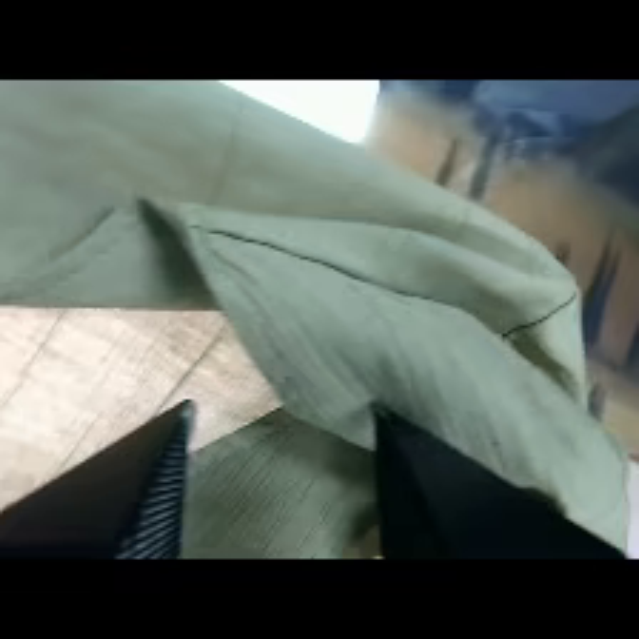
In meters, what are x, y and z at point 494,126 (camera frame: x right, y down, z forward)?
(0.069, -0.072, 0.208)

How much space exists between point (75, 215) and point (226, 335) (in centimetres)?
5.0

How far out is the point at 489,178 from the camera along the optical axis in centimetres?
21.0

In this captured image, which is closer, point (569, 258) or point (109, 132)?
point (109, 132)

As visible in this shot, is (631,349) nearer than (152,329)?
No

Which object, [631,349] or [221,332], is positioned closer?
[221,332]

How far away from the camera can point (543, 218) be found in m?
0.222

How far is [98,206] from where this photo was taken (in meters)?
0.161

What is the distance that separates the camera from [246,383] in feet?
0.602

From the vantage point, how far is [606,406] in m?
0.247

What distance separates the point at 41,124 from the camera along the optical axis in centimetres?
15.3

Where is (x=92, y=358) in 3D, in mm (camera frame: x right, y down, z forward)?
(-47, 1, 167)

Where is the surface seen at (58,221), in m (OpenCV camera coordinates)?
(-0.053, -0.032, 0.158)

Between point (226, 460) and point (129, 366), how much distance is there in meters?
0.039

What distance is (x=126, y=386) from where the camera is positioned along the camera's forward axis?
0.171 m

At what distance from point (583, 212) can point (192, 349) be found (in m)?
0.147

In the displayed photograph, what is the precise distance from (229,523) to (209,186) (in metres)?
0.095

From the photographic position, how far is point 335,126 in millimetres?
186

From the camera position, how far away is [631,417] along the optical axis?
25.3cm

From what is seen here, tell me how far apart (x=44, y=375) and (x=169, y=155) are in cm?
6.4

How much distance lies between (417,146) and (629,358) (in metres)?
0.121
